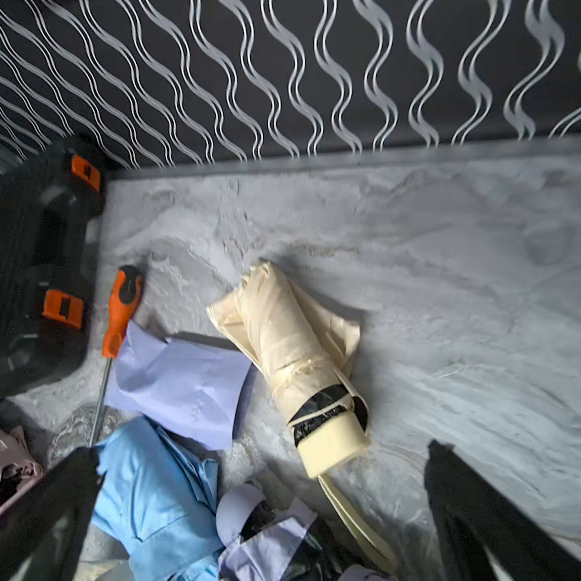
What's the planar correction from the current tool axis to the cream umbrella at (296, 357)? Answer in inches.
right by 1.0 in, then down by 3.3 in
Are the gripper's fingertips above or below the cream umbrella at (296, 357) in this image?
below
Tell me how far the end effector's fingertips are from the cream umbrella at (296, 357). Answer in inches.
6.7 in
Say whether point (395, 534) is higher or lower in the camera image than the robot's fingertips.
lower
